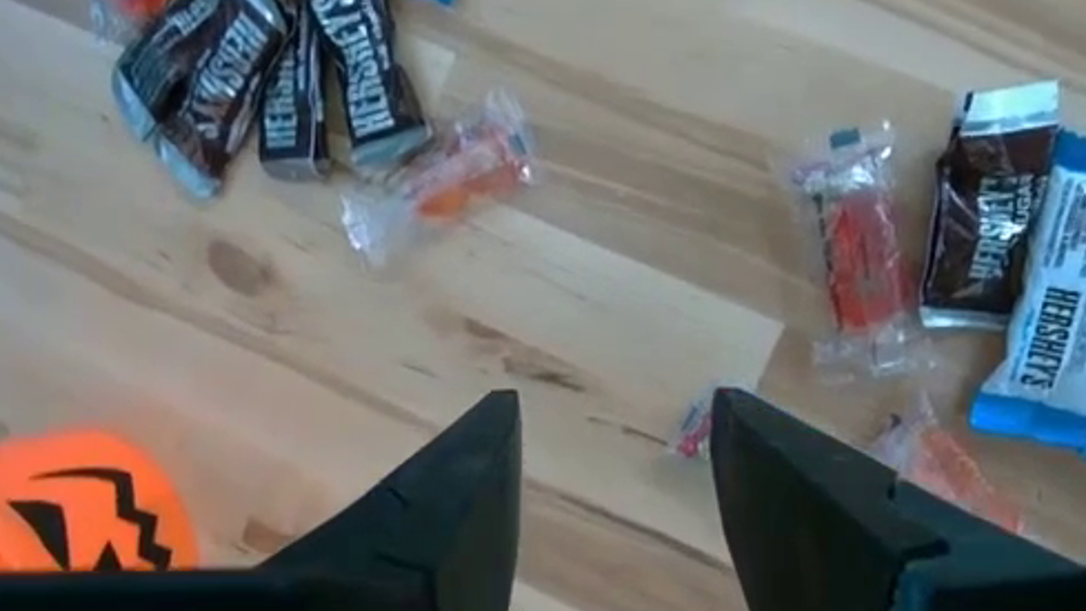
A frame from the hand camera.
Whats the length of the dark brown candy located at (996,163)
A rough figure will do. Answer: 72 mm
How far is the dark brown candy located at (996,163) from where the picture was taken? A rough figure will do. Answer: 213 mm
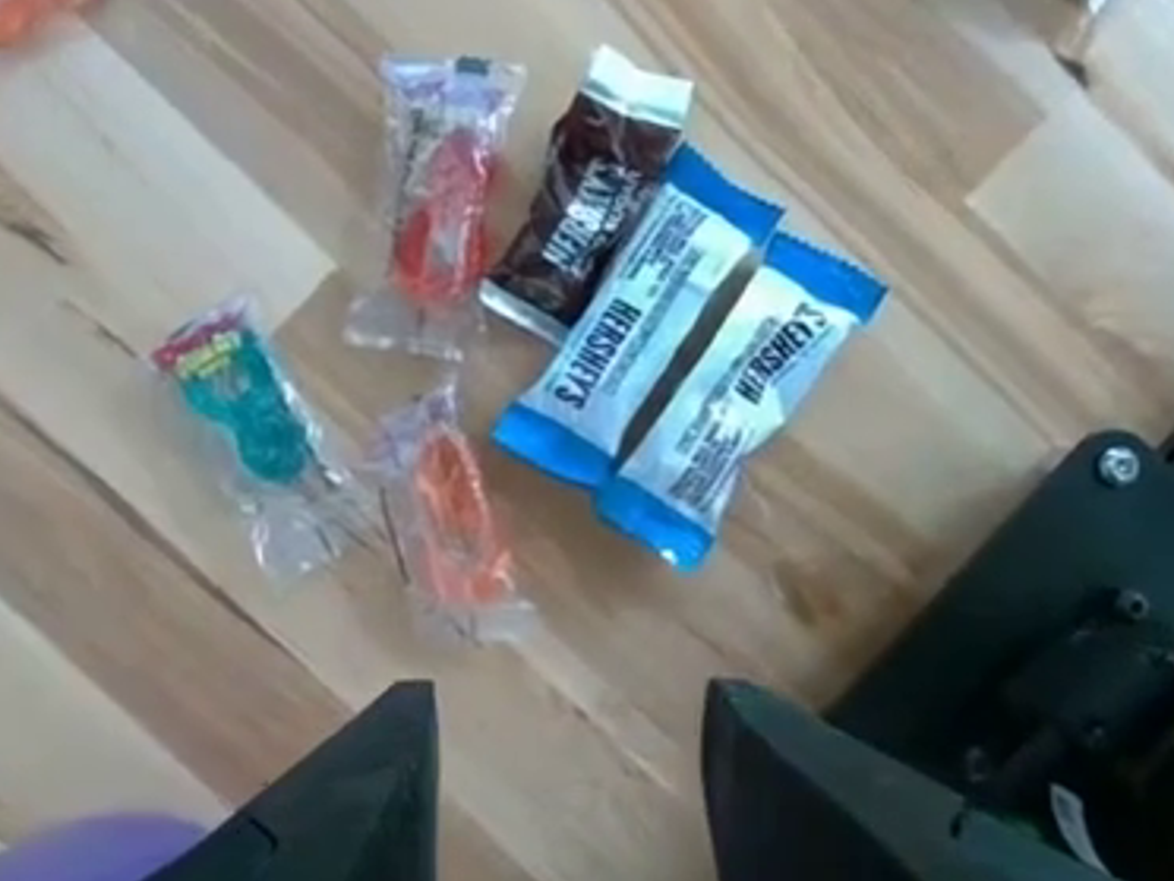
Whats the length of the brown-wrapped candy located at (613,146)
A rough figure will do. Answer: 73 mm
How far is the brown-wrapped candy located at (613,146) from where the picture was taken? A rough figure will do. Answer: 267 mm
